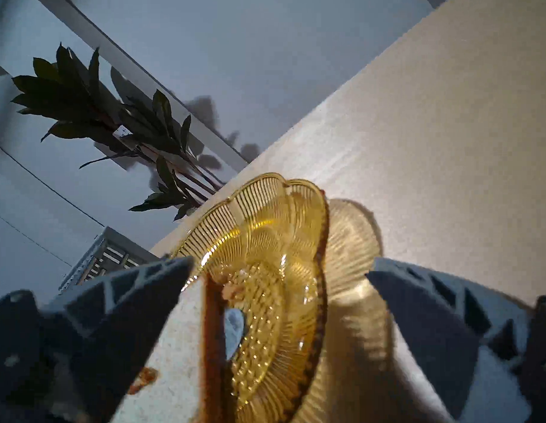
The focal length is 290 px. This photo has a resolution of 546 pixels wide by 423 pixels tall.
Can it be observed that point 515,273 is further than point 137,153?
No

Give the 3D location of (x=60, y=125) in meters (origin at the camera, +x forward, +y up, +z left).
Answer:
(1.258, 0.390, 1.012)

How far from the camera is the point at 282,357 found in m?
0.143

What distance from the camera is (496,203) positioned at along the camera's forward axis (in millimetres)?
111

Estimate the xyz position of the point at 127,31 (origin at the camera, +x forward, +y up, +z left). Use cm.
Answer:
(138.1, 94.4, 78.4)

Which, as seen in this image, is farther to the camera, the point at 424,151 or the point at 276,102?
the point at 276,102

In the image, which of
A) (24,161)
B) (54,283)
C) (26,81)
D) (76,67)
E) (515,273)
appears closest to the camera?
(515,273)

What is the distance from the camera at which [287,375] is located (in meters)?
0.131

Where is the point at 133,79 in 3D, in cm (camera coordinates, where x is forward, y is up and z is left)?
(140.3, 66.9, 72.9)

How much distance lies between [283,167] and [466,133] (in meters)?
0.180

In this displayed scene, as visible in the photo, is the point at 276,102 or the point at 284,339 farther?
the point at 276,102

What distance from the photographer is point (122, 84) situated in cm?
137.5

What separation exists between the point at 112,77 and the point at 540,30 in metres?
1.665

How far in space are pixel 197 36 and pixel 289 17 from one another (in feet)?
1.598

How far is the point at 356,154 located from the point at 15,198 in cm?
258.5

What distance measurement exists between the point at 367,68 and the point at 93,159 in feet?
6.791

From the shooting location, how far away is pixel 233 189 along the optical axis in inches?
14.62

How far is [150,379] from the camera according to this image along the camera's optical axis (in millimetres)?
173

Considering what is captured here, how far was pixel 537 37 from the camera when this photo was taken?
13.1 centimetres

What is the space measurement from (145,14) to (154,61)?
9.68 inches

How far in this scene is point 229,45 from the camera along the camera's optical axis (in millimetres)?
1416

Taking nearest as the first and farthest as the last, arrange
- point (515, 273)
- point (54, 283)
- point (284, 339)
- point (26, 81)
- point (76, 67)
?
point (515, 273)
point (284, 339)
point (26, 81)
point (76, 67)
point (54, 283)

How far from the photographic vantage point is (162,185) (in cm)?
164.3
